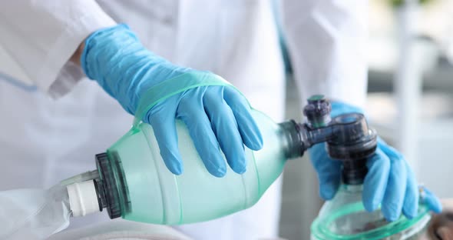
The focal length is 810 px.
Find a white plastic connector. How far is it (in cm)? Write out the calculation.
Location: (83, 198)
Edge pixels: (81, 182), (85, 215)
Apparent size = √((85 − 81)² + (215 − 182)²) = 33 px
Real size ≈ 3.2 cm
Depth = focal length × real size ÷ apparent size = 810 × 3.2 ÷ 33 = 78.5 cm
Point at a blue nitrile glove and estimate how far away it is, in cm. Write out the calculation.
Location: (188, 106)
Edge pixels: (87, 40), (257, 149)
Apparent size = √((257 − 87)² + (149 − 40)²) = 202 px
Real size ≈ 21.2 cm
Depth = focal length × real size ÷ apparent size = 810 × 21.2 ÷ 202 = 85.0 cm
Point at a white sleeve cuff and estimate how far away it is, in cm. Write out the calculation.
Location: (61, 53)
Edge pixels: (44, 91), (94, 15)
Apparent size = √((94 − 44)² + (91 − 15)²) = 91 px
Real size ≈ 11.1 cm
Depth = focal length × real size ÷ apparent size = 810 × 11.1 ÷ 91 = 98.8 cm
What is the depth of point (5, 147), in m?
1.17
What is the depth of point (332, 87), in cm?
124.5
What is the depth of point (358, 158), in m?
0.94
